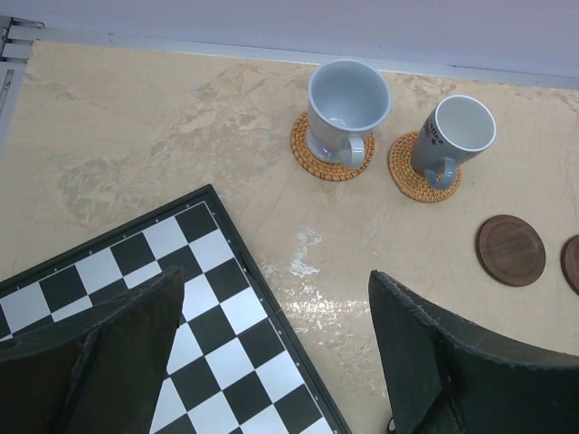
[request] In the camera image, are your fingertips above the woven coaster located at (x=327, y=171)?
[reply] no
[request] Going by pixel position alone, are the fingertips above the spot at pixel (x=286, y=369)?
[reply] yes
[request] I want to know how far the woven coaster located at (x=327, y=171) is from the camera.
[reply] ~43.2 centimeters
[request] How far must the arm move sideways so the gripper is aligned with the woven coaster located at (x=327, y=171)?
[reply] 4.9 centimeters to the right
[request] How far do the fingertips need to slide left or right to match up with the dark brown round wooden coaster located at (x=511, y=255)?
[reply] 27.3 centimeters to the right
